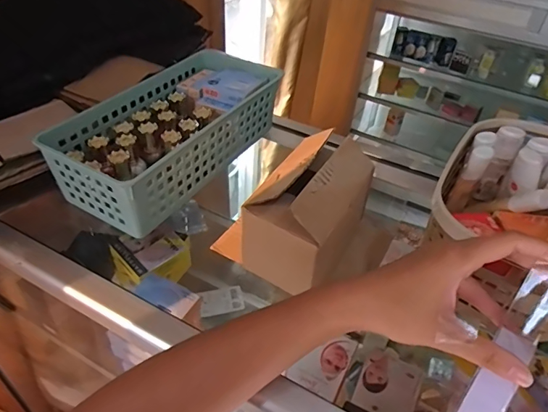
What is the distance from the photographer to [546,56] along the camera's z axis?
1.489 metres

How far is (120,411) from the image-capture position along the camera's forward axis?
306mm

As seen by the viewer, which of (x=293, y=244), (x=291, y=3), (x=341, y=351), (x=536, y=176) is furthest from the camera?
(x=291, y=3)

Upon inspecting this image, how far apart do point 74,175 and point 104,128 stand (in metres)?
0.082

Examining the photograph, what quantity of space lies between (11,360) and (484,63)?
5.633ft

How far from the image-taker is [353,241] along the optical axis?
1.504 ft

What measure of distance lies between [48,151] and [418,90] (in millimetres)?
1642

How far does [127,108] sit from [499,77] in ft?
4.941

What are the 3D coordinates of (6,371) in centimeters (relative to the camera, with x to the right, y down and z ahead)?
(-57.2, 35.2, 91.1)

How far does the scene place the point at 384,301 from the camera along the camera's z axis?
29.1 cm

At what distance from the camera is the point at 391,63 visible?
1850 millimetres

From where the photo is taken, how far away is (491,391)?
0.276 meters

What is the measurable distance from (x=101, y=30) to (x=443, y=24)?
1.536m

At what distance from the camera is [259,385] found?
1.037 feet

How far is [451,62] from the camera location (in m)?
1.613

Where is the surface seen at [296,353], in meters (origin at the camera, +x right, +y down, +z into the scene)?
(0.016, 0.107, 0.309)

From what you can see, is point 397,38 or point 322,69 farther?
point 397,38

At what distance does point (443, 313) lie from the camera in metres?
0.284

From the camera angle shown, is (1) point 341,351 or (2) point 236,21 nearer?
(1) point 341,351

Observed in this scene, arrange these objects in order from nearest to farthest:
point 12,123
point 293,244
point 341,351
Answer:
point 293,244
point 12,123
point 341,351

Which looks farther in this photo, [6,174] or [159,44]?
[159,44]

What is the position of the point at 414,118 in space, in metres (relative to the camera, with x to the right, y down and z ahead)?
(0.610, -0.380, 1.855)

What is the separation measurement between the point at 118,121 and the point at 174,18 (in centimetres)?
23.0
